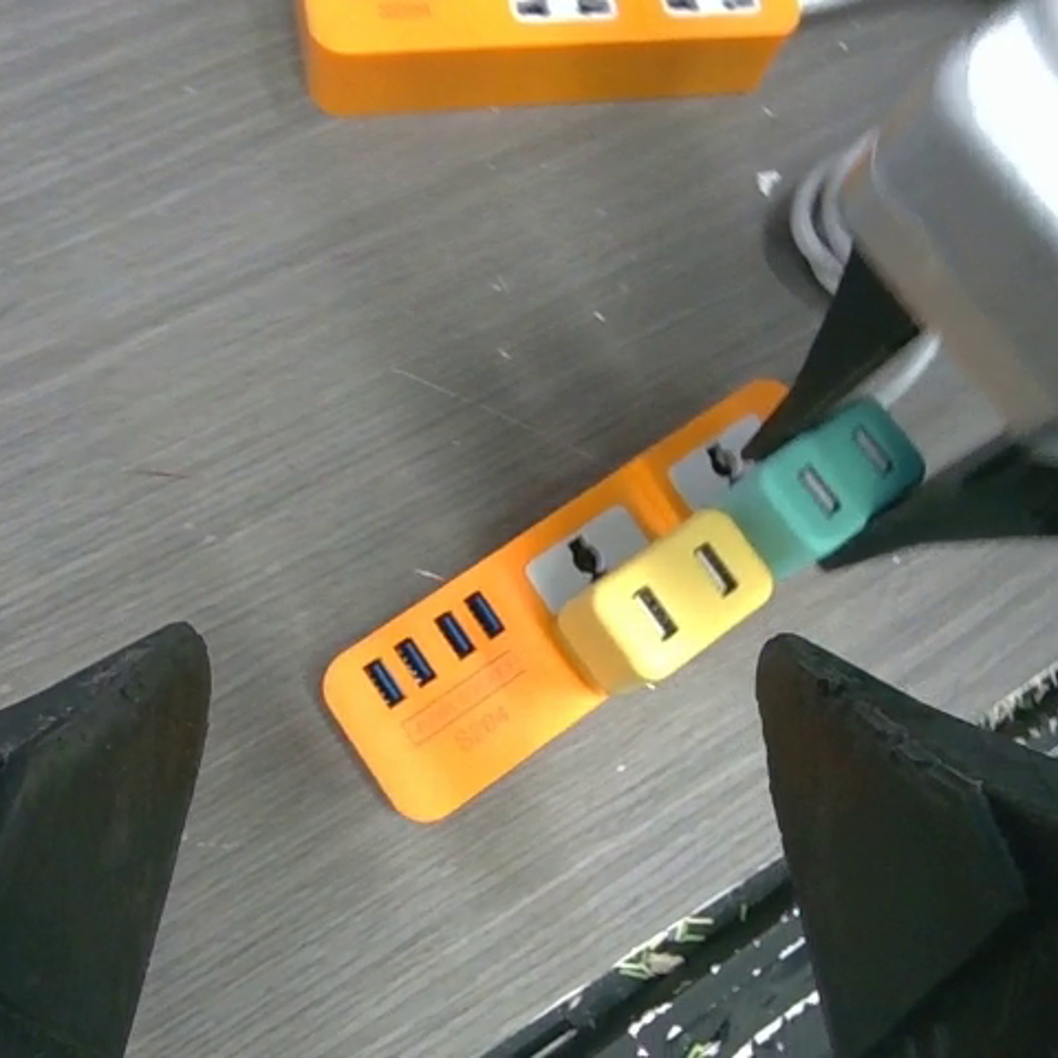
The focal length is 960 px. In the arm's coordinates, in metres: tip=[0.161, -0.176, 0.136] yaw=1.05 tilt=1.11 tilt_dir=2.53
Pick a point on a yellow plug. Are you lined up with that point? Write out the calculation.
Yellow plug: pixel (679, 594)
Going straight down, the gripper lands at: (409, 692)
Gap right in the picture ≈ 0.053 m
Gap up in the picture ≈ 0.018 m
Picture right, in the arm's axes = (cos(yaw), sin(yaw)) = (cos(1.05), sin(1.05)) = (0.498, 0.867)
Picture up, in the arm's axes = (-sin(yaw), cos(yaw)) = (-0.867, 0.498)
Move = gap right * picture right + gap up * picture up = 0.053 * (0.498, 0.867) + 0.018 * (-0.867, 0.498) = (0.011, 0.055) m
New position = tip + move = (0.161, -0.176) + (0.011, 0.055) = (0.172, -0.121) m
Length of the move = sqrt(0.011^2 + 0.055^2) = 0.056 m
Lined up (within 0.02 m)? 0.056 >= 0.02, so no
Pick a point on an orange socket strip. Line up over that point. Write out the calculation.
Orange socket strip: pixel (439, 732)
Going straight down, the gripper lands at: (409, 692)
Gap right in the picture ≈ 0.008 m
Gap up in the picture ≈ -0.010 m
Picture right, in the arm's axes = (cos(yaw), sin(yaw)) = (cos(1.05), sin(1.05)) = (0.498, 0.867)
Picture up, in the arm's axes = (-sin(yaw), cos(yaw)) = (-0.867, 0.498)
Move = gap right * picture right + gap up * picture up = 0.008 * (0.498, 0.867) + (-0.010) * (-0.867, 0.498) = (0.013, 0.002) m
New position = tip + move = (0.161, -0.176) + (0.013, 0.002) = (0.174, -0.174) m
Length of the move = sqrt(0.013^2 + 0.002^2) = 0.013 m
Lined up already (within 0.02 m)? 0.013 < 0.02, so yes
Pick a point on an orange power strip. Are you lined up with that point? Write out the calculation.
Orange power strip: pixel (402, 56)
Going straight down, the gripper lands at: (409, 692)
Gap right in the picture ≈ -0.007 m
Gap up in the picture ≈ 0.185 m
Picture right, in the arm's axes = (cos(yaw), sin(yaw)) = (cos(1.05), sin(1.05)) = (0.498, 0.867)
Picture up, in the arm's axes = (-sin(yaw), cos(yaw)) = (-0.867, 0.498)
Move = gap right * picture right + gap up * picture up = -0.007 * (0.498, 0.867) + 0.185 * (-0.867, 0.498) = (-0.164, 0.086) m
New position = tip + move = (0.161, -0.176) + (-0.164, 0.086) = (-0.003, -0.090) m
Length of the move = sqrt((-0.164)^2 + 0.086^2) = 0.185 m
Lined up (within 0.02 m)? 0.185 >= 0.02, so no
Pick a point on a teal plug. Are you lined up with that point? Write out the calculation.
Teal plug: pixel (843, 472)
Going straight down, the gripper lands at: (409, 692)
Gap right in the picture ≈ 0.094 m
Gap up in the picture ≈ 0.048 m
Picture right, in the arm's axes = (cos(yaw), sin(yaw)) = (cos(1.05), sin(1.05)) = (0.498, 0.867)
Picture up, in the arm's axes = (-sin(yaw), cos(yaw)) = (-0.867, 0.498)
Move = gap right * picture right + gap up * picture up = 0.094 * (0.498, 0.867) + 0.048 * (-0.867, 0.498) = (0.005, 0.105) m
New position = tip + move = (0.161, -0.176) + (0.005, 0.105) = (0.166, -0.071) m
Length of the move = sqrt(0.005^2 + 0.105^2) = 0.105 m
Lined up (within 0.02 m)? 0.105 >= 0.02, so no
